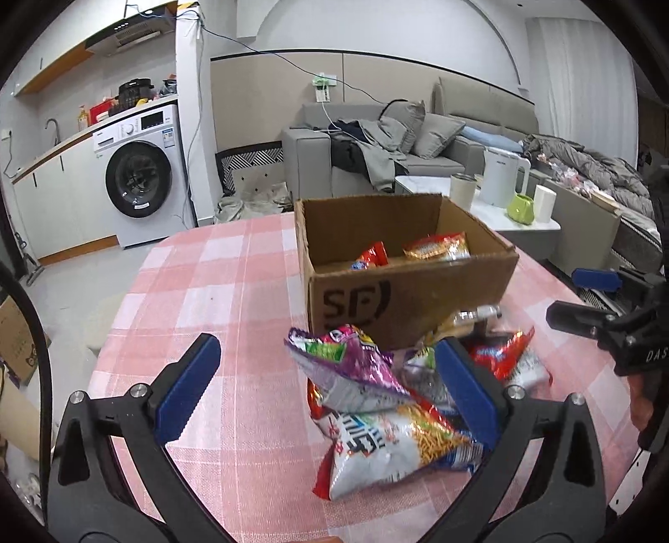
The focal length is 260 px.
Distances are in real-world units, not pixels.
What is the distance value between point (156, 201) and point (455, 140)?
2.108 m

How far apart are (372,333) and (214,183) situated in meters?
1.744

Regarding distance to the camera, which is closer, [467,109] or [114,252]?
[114,252]

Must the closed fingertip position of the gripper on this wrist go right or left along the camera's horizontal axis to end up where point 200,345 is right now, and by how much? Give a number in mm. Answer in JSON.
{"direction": "left", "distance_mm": 50}

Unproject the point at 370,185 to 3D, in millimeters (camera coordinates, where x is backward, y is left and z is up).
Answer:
(-1436, -250, 444)

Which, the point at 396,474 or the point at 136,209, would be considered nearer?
the point at 396,474

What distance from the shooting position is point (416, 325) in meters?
0.227

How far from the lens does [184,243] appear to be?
46.4 centimetres

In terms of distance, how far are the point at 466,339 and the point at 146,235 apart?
1.862 m

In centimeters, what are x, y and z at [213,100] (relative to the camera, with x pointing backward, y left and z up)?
(-157.4, 88.4, 126.1)

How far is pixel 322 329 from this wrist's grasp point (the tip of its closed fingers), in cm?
8.5

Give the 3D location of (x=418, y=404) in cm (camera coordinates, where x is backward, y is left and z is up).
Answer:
(-13.6, -5.7, -8.9)

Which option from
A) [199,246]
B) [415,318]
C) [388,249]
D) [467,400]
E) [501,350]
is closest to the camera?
[467,400]

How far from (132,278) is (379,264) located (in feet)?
4.868

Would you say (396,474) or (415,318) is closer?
(396,474)

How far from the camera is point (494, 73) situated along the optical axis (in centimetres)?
179.9

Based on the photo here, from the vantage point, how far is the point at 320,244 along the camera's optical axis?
0.341m

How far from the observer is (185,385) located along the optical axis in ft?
0.235

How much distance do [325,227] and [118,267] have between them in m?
1.653

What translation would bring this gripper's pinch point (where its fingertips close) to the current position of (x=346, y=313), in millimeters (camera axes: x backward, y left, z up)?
(-75, -16, -7)

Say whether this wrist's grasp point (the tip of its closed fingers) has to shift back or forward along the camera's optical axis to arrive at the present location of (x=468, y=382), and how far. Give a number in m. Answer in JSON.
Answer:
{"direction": "back", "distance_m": 0.058}

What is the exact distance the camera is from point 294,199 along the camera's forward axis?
160.2cm

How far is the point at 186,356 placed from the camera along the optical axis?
0.082 m

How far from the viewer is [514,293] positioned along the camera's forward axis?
0.301 meters

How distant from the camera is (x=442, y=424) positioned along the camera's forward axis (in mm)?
121

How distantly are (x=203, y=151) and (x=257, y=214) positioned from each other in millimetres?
571

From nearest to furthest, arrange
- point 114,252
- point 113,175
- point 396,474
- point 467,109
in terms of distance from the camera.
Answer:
point 396,474 → point 113,175 → point 114,252 → point 467,109
